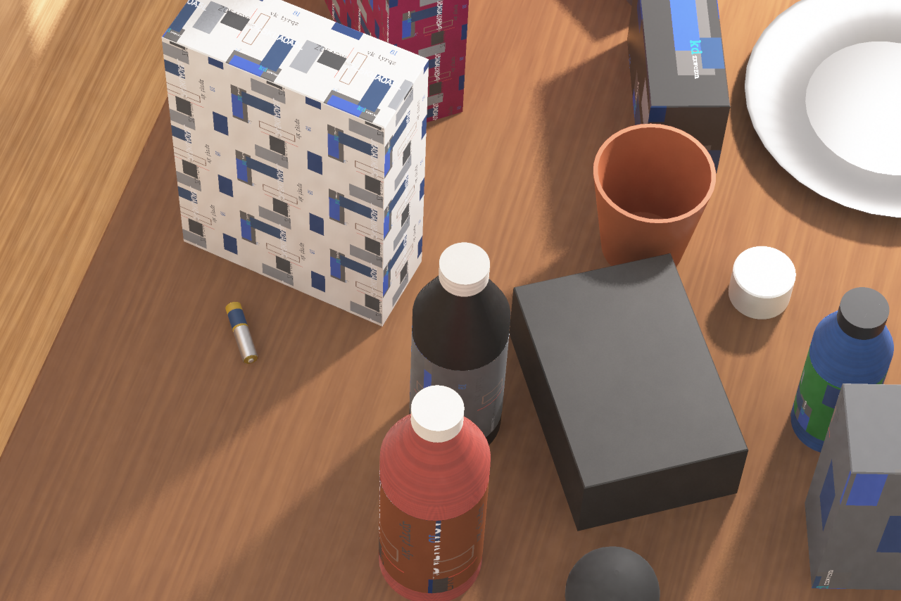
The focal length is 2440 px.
<question>Estimate the camera's range to the spot at <879, 490>.</question>
<answer>The depth is 1.42m.</answer>
<question>Estimate the camera's range to the box at pixel <626, 391>.</question>
<answer>Around 1.54m.</answer>
<question>I want to know how far the spot at <91, 166> is from the camera.</question>
<answer>It's about 2.12m away.</answer>
<question>how far the box at pixel <626, 391> from the bottle at pixel <842, 360></question>
<answer>0.14m or so.</answer>
<question>I'd like the distance from the camera to the cylinder at pixel <761, 282>.</question>
<answer>About 1.62m from the camera.</answer>
<question>Tell me how far into the scene the bottle at pixel <842, 360> sits, measured from the camera.</question>
<answer>The depth is 1.50m.</answer>
